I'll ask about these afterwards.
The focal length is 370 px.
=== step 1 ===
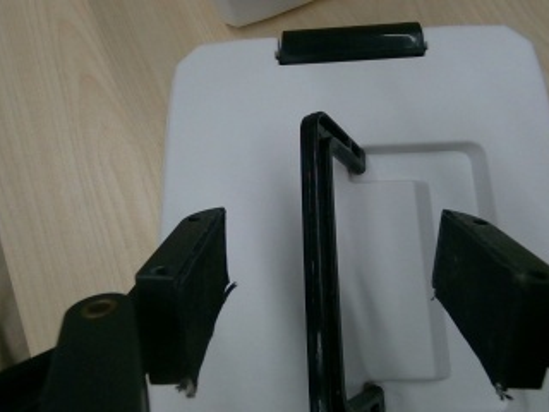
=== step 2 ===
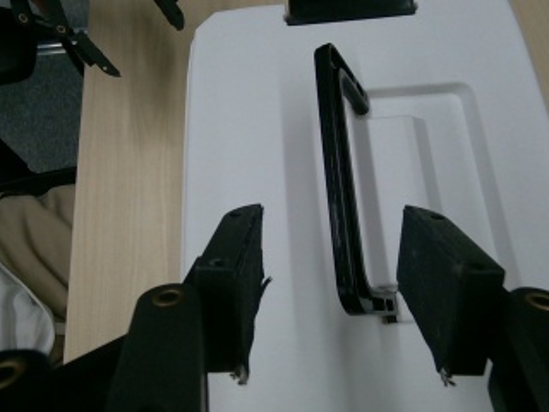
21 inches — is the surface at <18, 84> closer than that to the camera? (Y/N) N
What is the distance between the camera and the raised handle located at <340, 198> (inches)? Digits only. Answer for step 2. 5.0
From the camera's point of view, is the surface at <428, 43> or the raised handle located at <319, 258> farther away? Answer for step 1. surface at <428, 43>
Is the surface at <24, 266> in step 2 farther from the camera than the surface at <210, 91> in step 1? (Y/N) Y
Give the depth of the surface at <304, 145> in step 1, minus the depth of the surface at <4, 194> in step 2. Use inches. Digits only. -13.9
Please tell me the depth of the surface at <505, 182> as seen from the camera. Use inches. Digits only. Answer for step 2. 6.6
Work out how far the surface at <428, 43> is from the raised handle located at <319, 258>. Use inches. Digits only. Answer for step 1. 5.0
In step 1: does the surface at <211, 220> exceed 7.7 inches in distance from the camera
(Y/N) N
